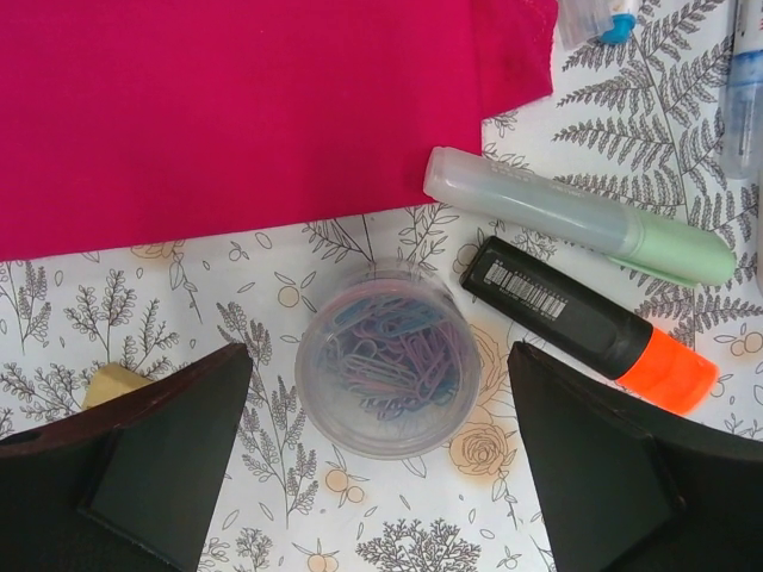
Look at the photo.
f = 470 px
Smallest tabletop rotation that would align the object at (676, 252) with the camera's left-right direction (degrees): 17
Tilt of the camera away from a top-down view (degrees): 12
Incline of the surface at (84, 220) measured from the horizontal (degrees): 2
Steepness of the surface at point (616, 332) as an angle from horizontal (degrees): 12
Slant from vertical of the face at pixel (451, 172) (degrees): 62
